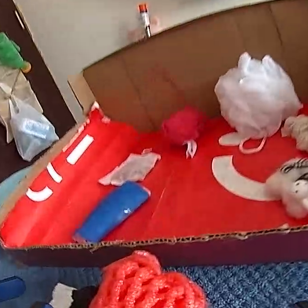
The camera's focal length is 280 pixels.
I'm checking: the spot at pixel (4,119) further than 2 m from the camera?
No.
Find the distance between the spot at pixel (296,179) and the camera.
Around 0.183 m.
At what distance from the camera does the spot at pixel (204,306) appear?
Around 0.099 m.
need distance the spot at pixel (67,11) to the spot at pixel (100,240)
Around 1.515 m.
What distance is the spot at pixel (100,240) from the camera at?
Around 0.233 m.
